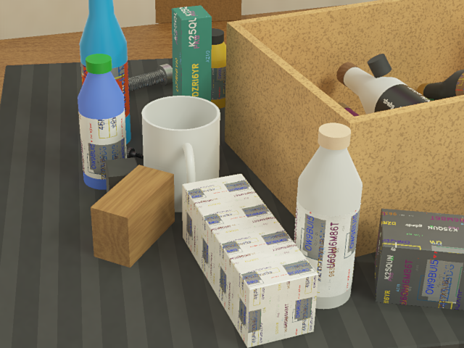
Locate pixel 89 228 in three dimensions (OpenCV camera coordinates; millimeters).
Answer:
(-163, 62, 1018)

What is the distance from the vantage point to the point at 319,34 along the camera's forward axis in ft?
3.85

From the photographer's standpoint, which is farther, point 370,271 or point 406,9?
point 406,9

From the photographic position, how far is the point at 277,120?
1.04 meters

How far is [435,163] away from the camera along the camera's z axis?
0.96 metres

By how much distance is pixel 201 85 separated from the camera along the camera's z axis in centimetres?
111.0

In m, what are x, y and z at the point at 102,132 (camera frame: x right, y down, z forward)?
(-0.153, -0.049, 1.050)

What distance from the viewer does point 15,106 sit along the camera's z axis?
1.28 m

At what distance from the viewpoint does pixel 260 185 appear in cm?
110.7

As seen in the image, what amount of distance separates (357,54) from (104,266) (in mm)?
481

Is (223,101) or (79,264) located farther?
(223,101)

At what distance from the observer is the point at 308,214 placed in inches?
33.58

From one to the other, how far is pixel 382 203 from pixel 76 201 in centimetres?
36.5

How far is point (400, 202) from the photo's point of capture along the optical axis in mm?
968

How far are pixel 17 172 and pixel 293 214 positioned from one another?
13.99 inches

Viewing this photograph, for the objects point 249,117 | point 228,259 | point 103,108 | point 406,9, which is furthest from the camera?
point 406,9

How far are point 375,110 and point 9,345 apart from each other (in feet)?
1.68

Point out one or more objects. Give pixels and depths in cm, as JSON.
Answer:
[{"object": "cap", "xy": [379, 65], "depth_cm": 109.9}, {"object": "bolt", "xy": [152, 77], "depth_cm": 132.9}]
